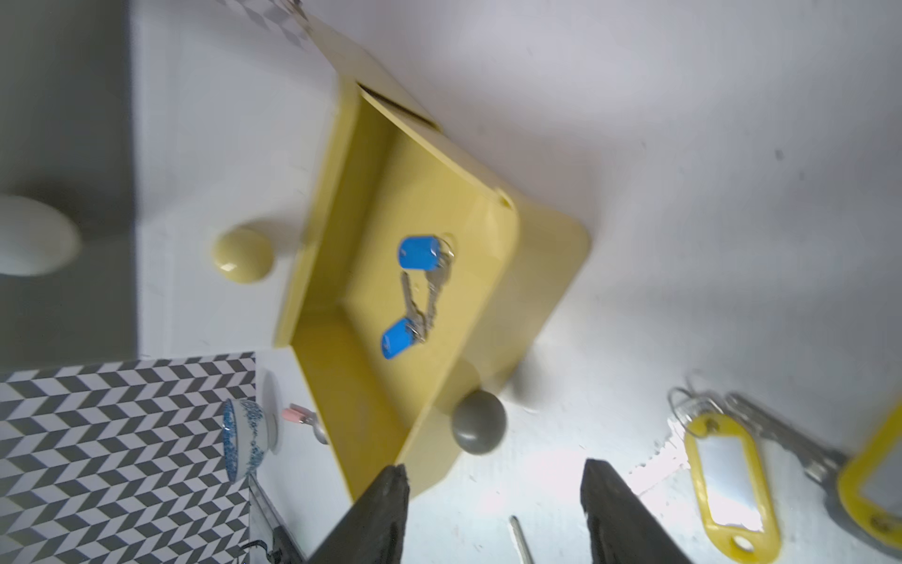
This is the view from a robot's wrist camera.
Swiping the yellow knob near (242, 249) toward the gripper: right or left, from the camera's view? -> right
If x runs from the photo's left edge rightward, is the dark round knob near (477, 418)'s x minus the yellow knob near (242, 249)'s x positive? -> yes
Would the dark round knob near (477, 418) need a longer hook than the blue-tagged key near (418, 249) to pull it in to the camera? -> no
